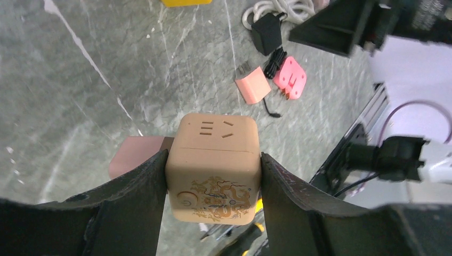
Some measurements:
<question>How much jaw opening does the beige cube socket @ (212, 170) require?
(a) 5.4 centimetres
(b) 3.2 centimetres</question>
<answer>a</answer>
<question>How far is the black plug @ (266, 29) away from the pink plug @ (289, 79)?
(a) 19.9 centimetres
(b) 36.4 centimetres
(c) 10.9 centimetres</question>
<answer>c</answer>
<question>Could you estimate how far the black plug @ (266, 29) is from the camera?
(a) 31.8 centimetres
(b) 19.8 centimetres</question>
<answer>a</answer>
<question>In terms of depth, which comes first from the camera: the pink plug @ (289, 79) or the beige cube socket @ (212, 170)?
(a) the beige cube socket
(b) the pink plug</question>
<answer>a</answer>
